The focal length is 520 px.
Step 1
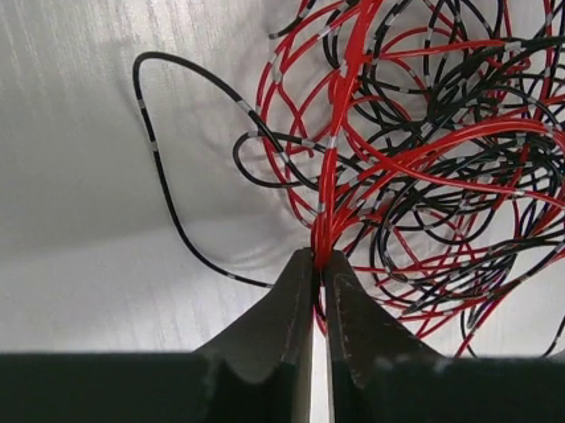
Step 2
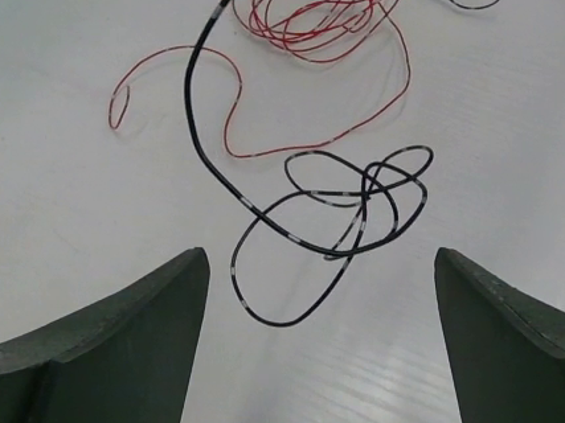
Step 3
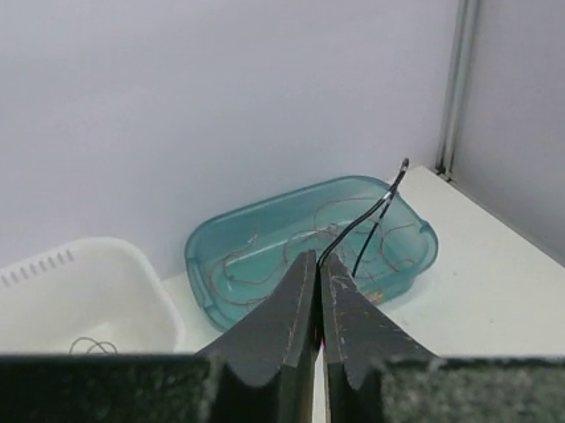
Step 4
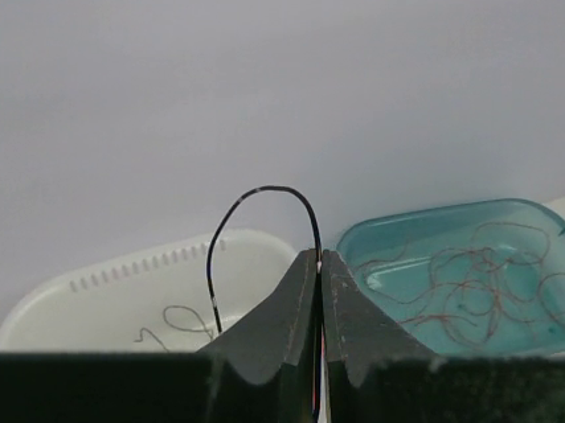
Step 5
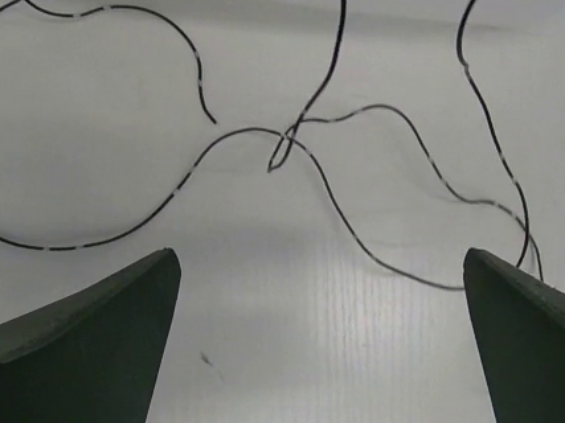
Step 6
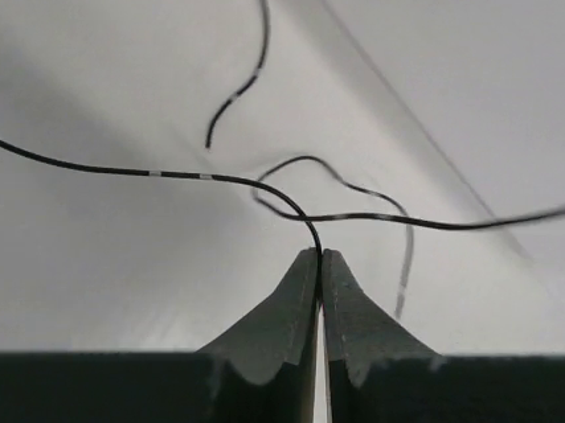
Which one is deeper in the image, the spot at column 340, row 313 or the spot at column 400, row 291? The spot at column 400, row 291
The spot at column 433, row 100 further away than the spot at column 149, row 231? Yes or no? Yes
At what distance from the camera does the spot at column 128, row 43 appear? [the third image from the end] 45.5cm
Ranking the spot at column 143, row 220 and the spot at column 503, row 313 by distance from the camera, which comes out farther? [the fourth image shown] The spot at column 503, row 313
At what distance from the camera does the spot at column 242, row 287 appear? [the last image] 19.7cm
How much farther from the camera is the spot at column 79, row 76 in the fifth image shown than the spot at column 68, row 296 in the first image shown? 10.1cm
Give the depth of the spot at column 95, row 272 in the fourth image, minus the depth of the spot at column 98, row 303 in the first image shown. 48.1cm
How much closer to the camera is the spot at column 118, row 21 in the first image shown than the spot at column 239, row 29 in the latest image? 7.2cm
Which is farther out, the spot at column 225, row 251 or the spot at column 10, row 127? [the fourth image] The spot at column 225, row 251
